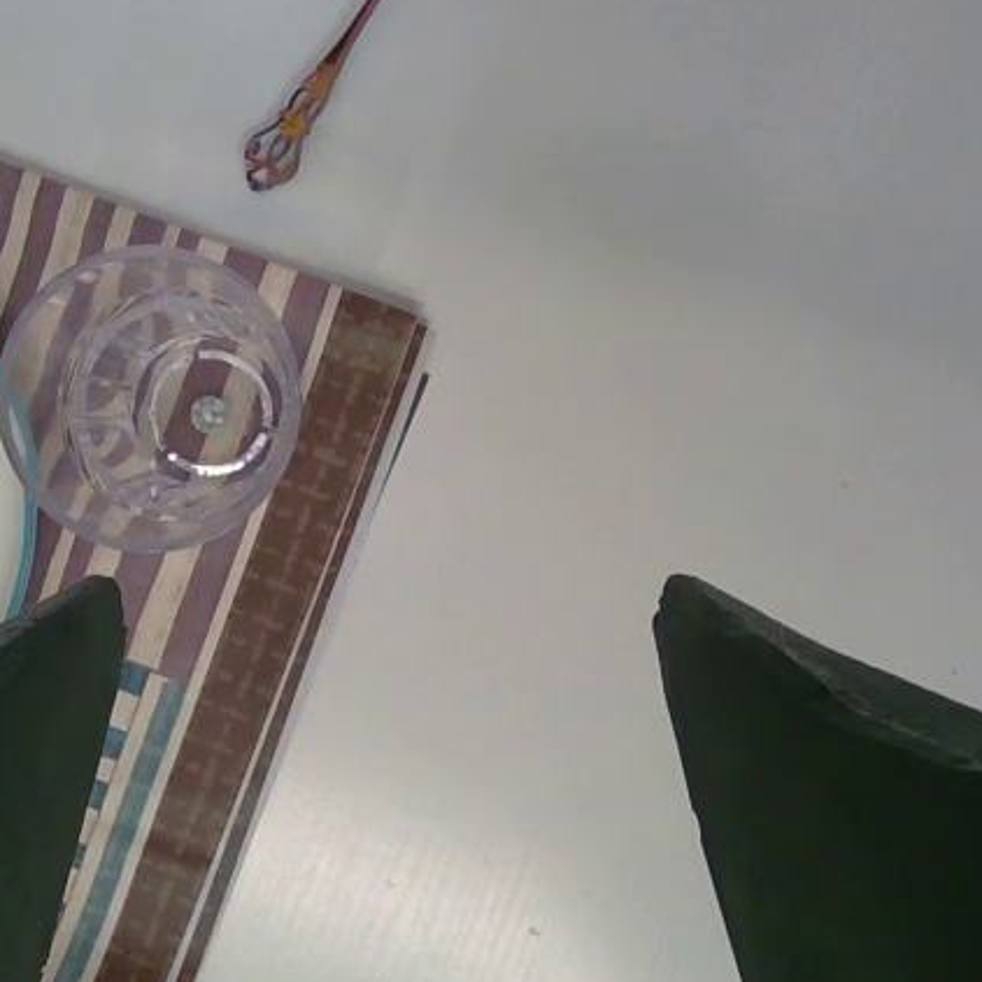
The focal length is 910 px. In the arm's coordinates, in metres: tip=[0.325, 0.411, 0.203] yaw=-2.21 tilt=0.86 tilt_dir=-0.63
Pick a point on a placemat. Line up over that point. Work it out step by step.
Placemat: at (229, 610)
Where the gripper would land: (392, 517)
Gap right in the image ≈ -0.061 m
Gap up in the image ≈ -0.035 m
Image right, in the arm's axes = (cos(yaw), sin(yaw)) = (cos(-2.21), sin(-2.21)) = (-0.597, -0.803)
Image up, in the arm's axes = (-sin(yaw), cos(yaw)) = (0.803, -0.597)
Move = gap right × image right + gap up × image up = -0.061 × (-0.597, -0.803) + (-0.035) × (0.803, -0.597) = (0.008, 0.070) m
Goal = tip + move = (0.325, 0.411) + (0.008, 0.070) = (0.333, 0.481) m
Distance to move = √(0.008² + 0.070²) = 0.070 m
Lined up before moving (within 0.02 m)? 0.070 ≥ 0.02, so no
